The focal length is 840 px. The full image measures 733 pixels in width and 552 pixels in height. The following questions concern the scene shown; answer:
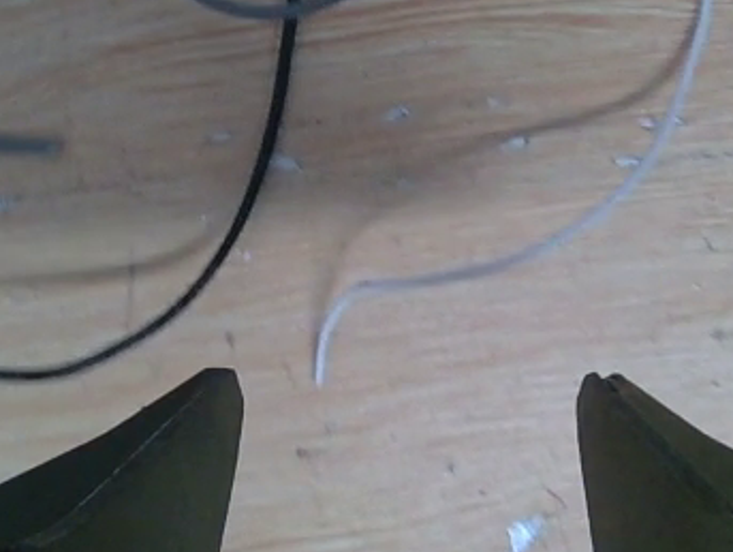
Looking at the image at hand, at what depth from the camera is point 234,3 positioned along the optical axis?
0.177 metres

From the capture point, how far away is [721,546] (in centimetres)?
7.8

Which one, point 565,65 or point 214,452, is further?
point 565,65

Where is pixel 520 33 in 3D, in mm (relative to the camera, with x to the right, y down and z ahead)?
(33, -52, 179)

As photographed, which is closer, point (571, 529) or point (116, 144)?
point (116, 144)

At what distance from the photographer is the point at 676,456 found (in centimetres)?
9.8

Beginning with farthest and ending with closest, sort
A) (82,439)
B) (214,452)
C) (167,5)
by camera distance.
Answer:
(82,439) > (167,5) > (214,452)

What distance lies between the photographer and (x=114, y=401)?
203 millimetres

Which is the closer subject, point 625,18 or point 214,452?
point 214,452

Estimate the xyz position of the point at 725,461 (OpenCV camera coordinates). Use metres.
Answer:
(0.042, 0.022, 0.097)

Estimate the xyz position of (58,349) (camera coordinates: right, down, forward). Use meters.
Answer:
(-0.072, 0.017, 0.199)

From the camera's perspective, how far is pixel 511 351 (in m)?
0.199

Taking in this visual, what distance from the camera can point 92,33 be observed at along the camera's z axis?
17.9 centimetres

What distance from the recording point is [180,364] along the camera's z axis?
0.200 metres

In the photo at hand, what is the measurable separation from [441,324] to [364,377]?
0.89 inches

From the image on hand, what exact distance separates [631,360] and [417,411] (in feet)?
0.175

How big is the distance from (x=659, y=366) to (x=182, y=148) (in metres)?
0.123

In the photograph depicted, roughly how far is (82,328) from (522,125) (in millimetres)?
111

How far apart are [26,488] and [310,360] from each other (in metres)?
0.110

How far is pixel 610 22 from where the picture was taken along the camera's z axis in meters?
0.178

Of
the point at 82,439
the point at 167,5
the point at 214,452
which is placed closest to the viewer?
the point at 214,452

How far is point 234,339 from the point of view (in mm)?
198

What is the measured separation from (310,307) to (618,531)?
0.098 metres
